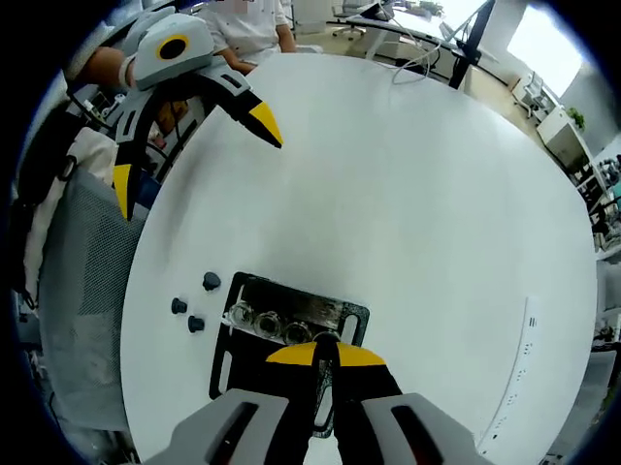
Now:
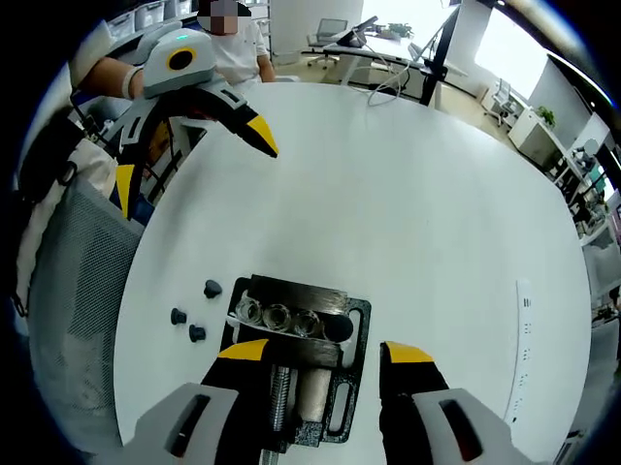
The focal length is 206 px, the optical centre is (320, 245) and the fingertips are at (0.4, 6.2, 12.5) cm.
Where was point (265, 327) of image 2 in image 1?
[256, 333]
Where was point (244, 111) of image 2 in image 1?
[246, 98]
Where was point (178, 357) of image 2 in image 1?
[178, 346]
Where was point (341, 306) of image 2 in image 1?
[334, 319]
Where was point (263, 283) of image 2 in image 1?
[258, 288]
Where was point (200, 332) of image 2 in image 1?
[199, 323]
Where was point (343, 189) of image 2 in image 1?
[355, 182]
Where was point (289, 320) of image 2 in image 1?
[280, 329]
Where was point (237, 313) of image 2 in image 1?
[230, 316]
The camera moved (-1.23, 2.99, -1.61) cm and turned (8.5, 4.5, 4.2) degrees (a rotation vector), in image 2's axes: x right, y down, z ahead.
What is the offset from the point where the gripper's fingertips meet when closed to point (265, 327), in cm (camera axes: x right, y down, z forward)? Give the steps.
Same point in image 1: (256, 333)
Lens distortion: too large to triangulate
Depth by eye ≈ 14.0 cm
Right of the camera ≈ -4.1 cm
Down from the camera ≈ 6.1 cm
From the fingertips = (right, down, depth) − fingertips = (-4.1, 6.1, 14.0) − (0.4, 6.2, 12.5) = (-4.5, -0.1, 1.5) cm
Would the fingertips close on that exact spot? maybe
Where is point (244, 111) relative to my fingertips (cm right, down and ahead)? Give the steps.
Same point in image 1: (246, 98)
Lens distortion: too large to triangulate
Depth by eye ≈ 16.8 cm
Right of the camera ≈ -7.9 cm
Down from the camera ≈ -13.8 cm
From the fingertips = (right, down, depth) − fingertips = (-7.9, -13.8, 16.8) − (0.4, 6.2, 12.5) = (-8.3, -20.0, 4.3) cm
Would the fingertips close on that exact spot? no
